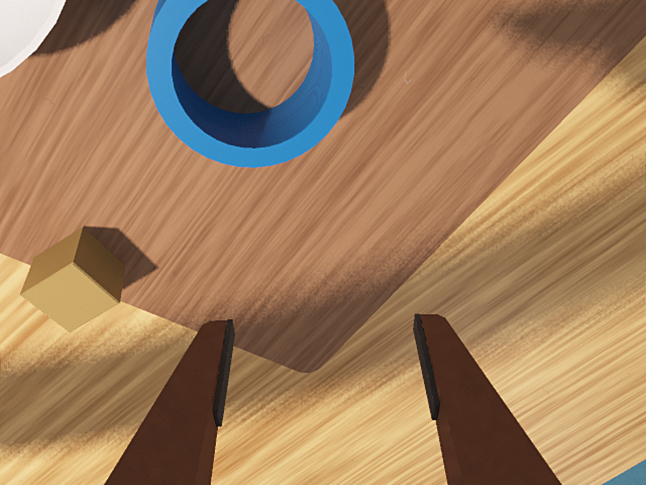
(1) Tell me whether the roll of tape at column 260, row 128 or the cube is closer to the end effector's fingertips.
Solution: The roll of tape
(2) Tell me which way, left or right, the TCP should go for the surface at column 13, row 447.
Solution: Left
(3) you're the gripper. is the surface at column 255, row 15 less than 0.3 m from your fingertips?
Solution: Yes
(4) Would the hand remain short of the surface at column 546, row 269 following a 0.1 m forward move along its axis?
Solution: Yes
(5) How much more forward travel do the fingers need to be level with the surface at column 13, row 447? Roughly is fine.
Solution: 0.18 m
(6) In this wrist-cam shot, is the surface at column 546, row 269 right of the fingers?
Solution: Yes
